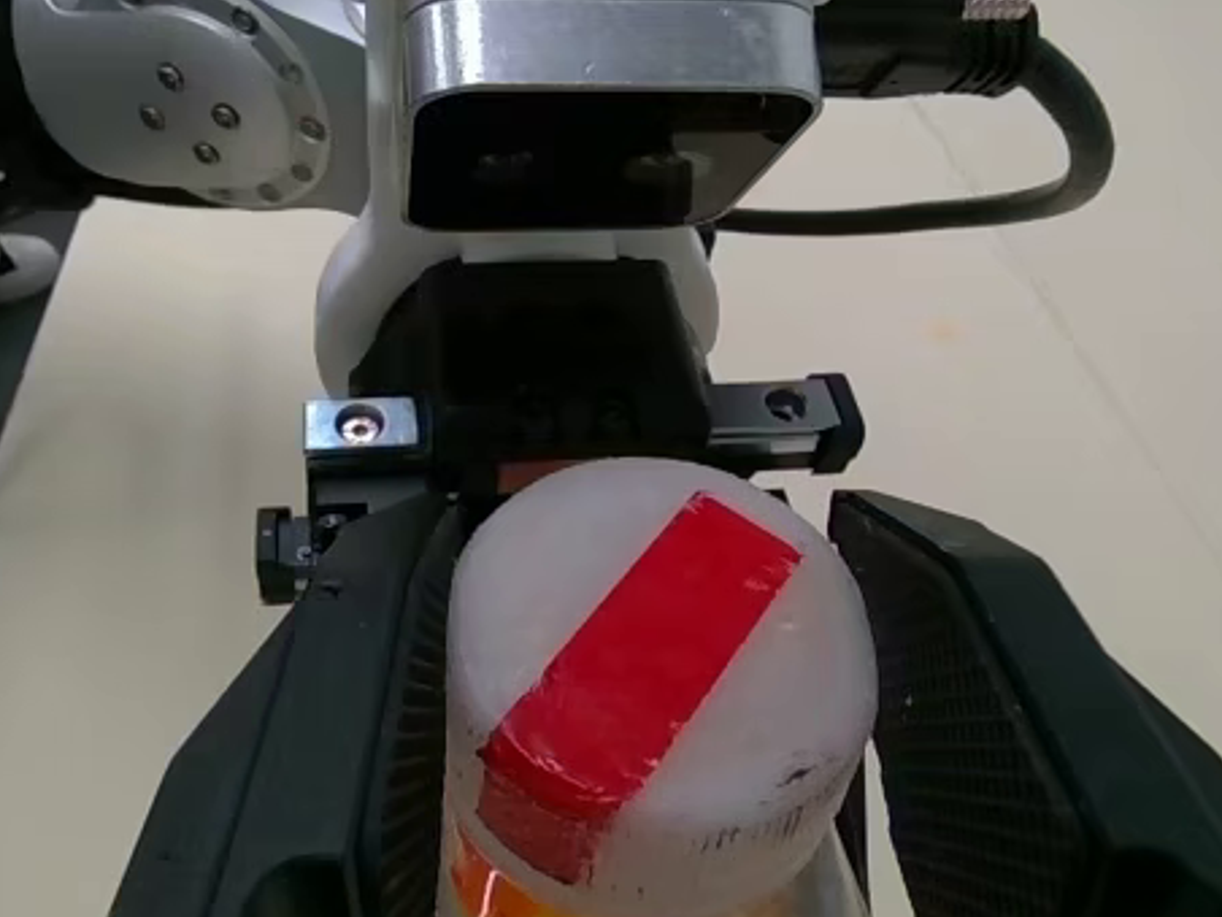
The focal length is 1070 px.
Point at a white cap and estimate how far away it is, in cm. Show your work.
Location: (666, 677)
Endpoints: (448, 689), (873, 696)
Size in pixels = √((873 - 448)² + (696 - 689)²) = 425 px
Actual size ≈ 3.3 cm
Depth = focal length × actual size / size in pixels = 1070 × 3.3 / 425 = 8.3 cm
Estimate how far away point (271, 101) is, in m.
0.20
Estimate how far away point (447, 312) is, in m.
0.14
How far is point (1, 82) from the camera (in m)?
0.21
